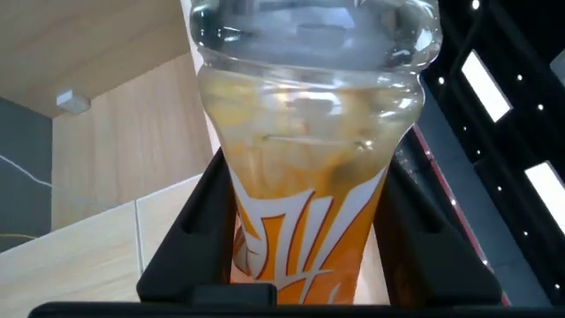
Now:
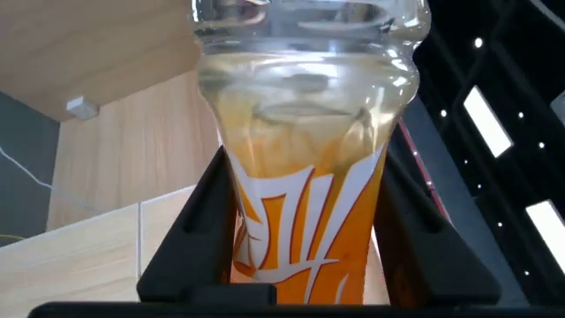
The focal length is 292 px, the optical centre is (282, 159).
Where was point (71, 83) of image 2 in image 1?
[58, 78]
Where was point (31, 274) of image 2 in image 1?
[36, 276]
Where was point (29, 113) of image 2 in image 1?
[19, 112]
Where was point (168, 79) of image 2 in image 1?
[156, 67]
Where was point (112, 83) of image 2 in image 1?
[100, 75]
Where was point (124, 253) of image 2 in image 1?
[125, 250]
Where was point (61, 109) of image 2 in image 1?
[51, 105]
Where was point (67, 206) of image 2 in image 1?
[69, 202]
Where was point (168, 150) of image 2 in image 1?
[163, 140]
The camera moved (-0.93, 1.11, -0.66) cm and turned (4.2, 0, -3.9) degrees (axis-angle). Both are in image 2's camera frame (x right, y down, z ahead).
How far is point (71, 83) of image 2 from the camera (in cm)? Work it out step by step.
Same point in image 1: (58, 78)
Lens distortion: small
Without the rotation = (58, 78) rotated by (-4.2, 0, 3.9) degrees = (67, 86)
Parallax in x = 67 − 71 = -4 px, too small to triangulate
Depth by eye ≈ 113.3 cm
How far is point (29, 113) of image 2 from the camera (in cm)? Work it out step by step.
Same point in image 1: (19, 112)
Lens distortion: small
Without the rotation = (19, 112) rotated by (-4.2, 0, 3.9) degrees = (25, 116)
Parallax in x = 25 − 29 = -4 px, too small to triangulate
Depth by eye ≈ 120.4 cm
